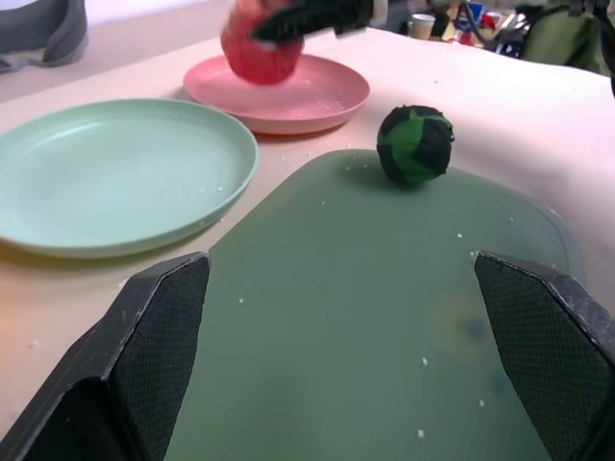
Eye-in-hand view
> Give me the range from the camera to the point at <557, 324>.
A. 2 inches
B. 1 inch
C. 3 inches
C.
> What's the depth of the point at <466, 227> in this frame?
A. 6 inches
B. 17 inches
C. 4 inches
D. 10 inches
D.
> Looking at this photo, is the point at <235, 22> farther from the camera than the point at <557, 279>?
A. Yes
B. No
A.
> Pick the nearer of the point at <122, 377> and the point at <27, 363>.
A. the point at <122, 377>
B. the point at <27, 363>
A.
